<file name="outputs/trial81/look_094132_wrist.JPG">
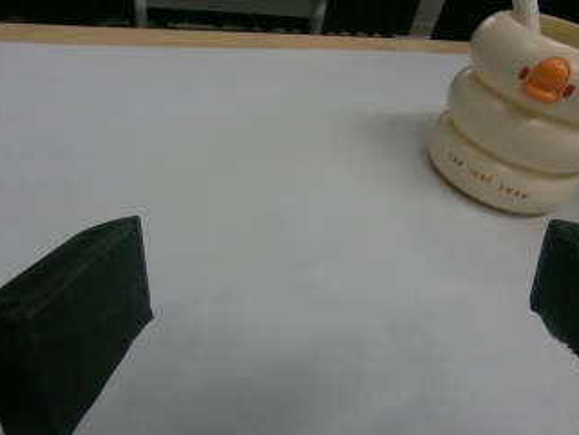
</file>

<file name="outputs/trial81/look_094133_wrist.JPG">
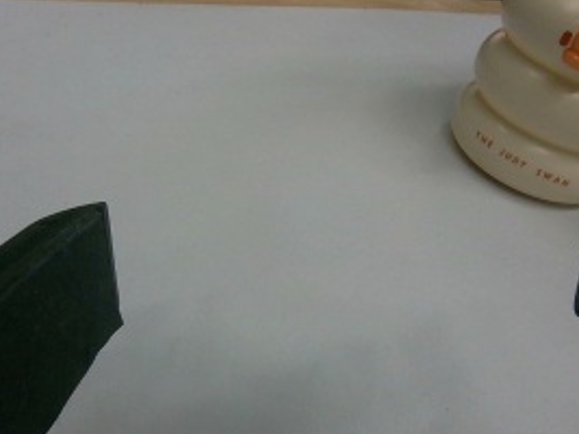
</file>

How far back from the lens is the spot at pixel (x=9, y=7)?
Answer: 29.9 cm
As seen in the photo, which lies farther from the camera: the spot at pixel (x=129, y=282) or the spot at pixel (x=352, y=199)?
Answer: the spot at pixel (x=352, y=199)
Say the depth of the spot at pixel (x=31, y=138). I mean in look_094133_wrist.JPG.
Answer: 21.4 cm
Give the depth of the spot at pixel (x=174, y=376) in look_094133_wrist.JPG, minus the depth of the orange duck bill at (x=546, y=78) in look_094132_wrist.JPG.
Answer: -4.3 cm
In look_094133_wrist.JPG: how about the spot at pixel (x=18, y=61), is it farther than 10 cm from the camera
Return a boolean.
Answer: true
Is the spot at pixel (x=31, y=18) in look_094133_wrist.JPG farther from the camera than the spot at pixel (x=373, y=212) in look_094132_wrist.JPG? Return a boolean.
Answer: true
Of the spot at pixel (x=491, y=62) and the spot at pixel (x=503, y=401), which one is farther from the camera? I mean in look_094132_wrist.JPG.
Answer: the spot at pixel (x=491, y=62)
